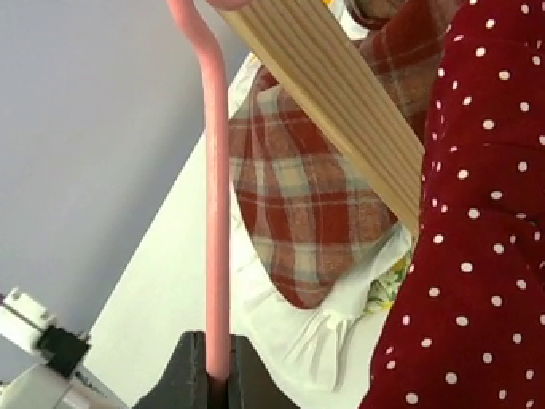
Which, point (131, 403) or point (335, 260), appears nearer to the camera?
point (335, 260)

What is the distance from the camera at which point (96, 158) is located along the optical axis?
89.0 cm

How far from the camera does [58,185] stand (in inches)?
33.79

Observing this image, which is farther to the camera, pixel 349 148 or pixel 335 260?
pixel 335 260

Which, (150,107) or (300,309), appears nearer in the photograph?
(300,309)

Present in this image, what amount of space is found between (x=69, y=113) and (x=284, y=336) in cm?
41.9

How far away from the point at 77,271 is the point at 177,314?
195 millimetres

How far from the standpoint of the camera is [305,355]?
69.0 centimetres

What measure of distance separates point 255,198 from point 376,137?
35.2cm

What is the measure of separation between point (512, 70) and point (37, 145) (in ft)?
2.369

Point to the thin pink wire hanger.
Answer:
[215,179]

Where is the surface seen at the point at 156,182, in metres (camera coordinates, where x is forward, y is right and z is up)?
(0.976, -0.182, 0.034)

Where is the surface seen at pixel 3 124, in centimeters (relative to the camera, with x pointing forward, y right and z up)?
(78.3, -34.3, 10.1)

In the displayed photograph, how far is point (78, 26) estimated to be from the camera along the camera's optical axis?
820mm

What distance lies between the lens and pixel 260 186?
0.744 metres

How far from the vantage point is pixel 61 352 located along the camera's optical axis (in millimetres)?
202

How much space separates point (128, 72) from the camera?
89.0 centimetres

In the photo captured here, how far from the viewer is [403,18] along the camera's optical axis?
1.665ft
